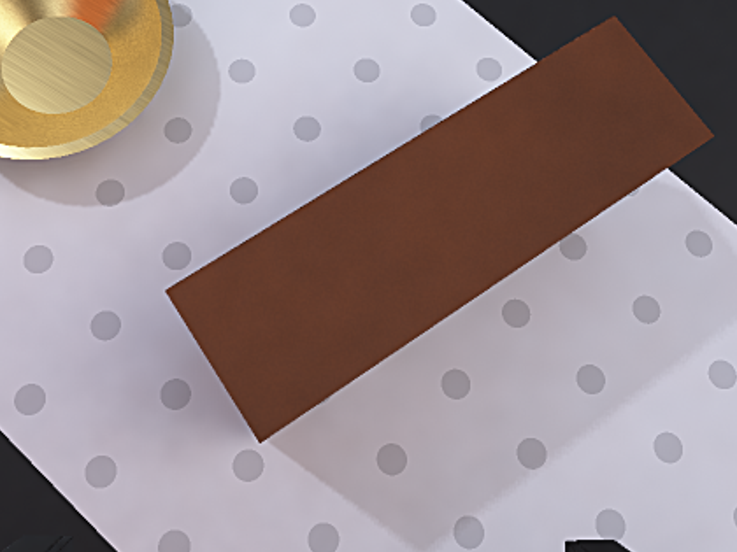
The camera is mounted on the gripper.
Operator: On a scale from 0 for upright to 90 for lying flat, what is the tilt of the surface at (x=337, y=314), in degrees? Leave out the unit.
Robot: 90
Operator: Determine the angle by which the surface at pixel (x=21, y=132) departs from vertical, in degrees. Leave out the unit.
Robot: 48
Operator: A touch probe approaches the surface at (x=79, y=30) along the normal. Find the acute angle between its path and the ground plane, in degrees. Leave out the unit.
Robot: 89
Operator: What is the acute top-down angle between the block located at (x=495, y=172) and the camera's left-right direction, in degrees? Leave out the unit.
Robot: 35
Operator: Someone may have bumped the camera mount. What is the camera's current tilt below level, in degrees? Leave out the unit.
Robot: 76
